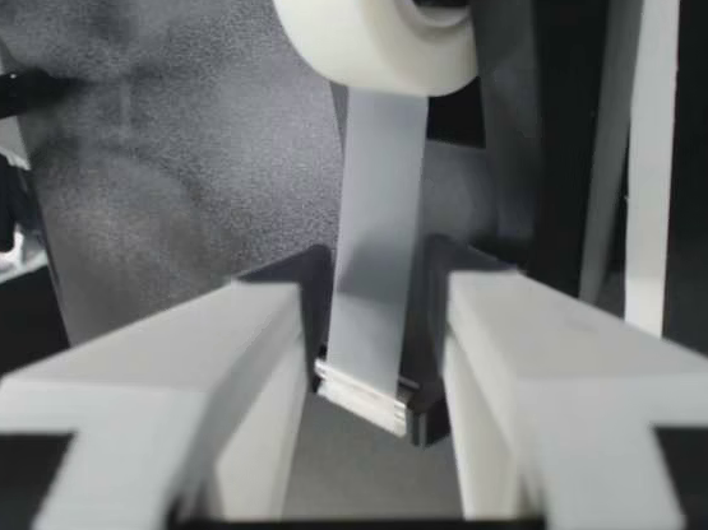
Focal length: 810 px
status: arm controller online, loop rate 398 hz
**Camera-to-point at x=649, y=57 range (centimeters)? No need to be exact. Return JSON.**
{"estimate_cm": 16}

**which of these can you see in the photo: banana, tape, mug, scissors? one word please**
tape

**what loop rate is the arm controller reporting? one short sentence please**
the arm controller is reporting a loop rate of 398 hz.

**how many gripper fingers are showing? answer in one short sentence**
there are two gripper fingers showing.

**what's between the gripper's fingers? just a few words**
a strip of tape

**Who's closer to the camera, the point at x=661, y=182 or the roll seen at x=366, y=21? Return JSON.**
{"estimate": "roll seen at x=366, y=21"}

